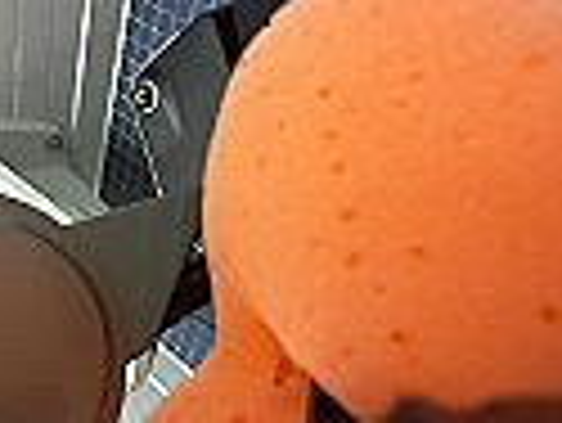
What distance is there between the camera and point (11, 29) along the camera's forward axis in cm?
87.1

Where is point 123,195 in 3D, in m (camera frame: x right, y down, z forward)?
(-0.458, -0.046, 1.150)

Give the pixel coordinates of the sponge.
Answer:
(424,191)

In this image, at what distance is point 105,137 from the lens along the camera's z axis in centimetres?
113.0

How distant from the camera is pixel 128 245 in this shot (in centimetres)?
20.4

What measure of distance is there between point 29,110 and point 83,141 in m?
0.149

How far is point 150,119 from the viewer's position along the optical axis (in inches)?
26.95

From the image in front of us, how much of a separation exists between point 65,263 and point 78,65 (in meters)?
1.020

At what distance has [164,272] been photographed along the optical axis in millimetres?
215

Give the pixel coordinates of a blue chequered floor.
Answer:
[159,47]

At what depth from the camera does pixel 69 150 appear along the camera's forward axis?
3.555ft

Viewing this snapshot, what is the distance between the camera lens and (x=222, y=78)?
1.914 ft

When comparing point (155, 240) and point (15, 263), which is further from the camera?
point (155, 240)

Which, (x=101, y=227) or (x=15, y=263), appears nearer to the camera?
(x=15, y=263)

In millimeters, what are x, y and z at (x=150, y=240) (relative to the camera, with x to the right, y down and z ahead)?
(-70, 16, 212)

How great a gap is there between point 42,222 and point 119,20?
104.1 centimetres

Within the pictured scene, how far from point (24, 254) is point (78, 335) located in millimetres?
38

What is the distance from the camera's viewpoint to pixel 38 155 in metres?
0.988

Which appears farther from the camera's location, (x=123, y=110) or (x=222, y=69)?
(x=123, y=110)
